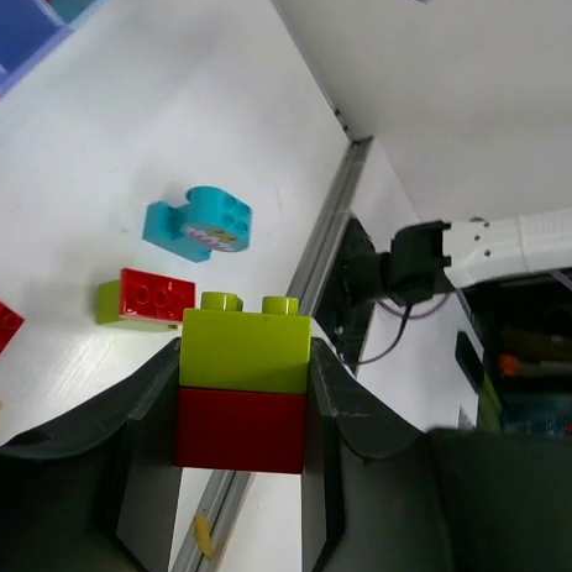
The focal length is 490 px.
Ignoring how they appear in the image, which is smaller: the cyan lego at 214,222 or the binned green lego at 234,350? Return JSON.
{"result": "binned green lego"}
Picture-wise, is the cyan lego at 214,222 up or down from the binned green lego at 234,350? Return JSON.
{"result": "up"}
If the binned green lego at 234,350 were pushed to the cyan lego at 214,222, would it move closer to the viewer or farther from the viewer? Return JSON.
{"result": "farther"}
